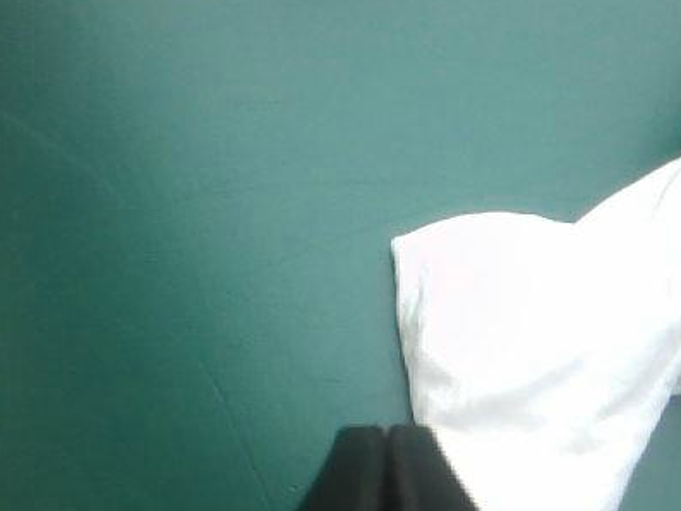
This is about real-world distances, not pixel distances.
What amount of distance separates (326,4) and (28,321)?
0.19 m

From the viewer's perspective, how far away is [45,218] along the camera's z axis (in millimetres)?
375

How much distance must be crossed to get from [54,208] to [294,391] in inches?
5.22

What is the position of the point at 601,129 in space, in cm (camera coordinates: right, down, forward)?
(11.6, -5.6, 37.5)

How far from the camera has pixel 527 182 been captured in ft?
1.21

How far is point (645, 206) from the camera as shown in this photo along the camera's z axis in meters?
0.36

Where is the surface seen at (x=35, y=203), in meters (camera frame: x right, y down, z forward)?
(-0.132, -0.023, 0.378)

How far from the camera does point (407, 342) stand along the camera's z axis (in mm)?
351

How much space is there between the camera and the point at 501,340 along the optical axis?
34.8 cm

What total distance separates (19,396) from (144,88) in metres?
0.14

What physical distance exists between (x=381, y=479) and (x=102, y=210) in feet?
0.99

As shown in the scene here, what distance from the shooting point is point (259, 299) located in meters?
0.36

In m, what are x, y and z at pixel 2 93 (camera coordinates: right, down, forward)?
(-0.151, -0.073, 0.393)

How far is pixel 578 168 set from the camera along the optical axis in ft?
1.21

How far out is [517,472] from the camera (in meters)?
0.33

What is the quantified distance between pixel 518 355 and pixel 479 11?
0.16 metres

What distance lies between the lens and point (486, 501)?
1.079ft

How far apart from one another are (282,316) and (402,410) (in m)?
0.06
